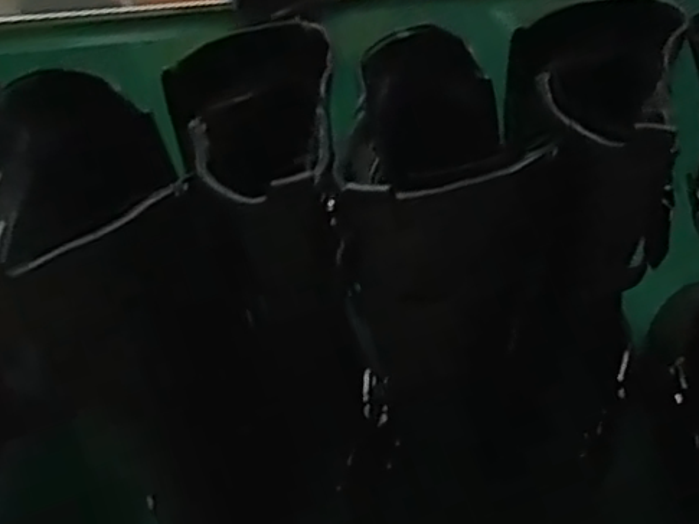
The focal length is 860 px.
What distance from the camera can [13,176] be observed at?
37.8cm

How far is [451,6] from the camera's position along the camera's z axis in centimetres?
102.5

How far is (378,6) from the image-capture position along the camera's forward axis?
1001 mm

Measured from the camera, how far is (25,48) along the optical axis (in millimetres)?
888

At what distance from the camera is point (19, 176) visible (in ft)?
1.247

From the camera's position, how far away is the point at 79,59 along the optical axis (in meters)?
0.903

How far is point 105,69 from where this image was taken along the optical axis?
917 mm
